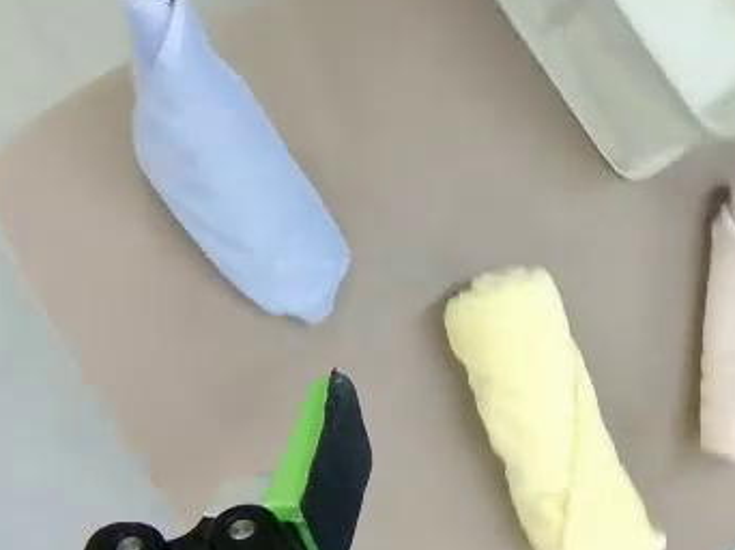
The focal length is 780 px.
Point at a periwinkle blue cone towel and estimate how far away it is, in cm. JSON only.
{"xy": [215, 160], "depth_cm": 43.0}
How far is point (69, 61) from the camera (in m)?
1.373
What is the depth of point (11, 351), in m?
1.228
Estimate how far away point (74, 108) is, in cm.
50.8
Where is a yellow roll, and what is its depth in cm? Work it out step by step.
Pixel: (577, 503)
Endpoints: (494, 450), (597, 406)
Size in pixels = √((597 - 494)² + (450 - 406)²) = 112 px
Real size ≈ 7.7 cm
Distance = focal length × real size / size in pixels = 780 × 7.7 / 112 = 53.6 cm
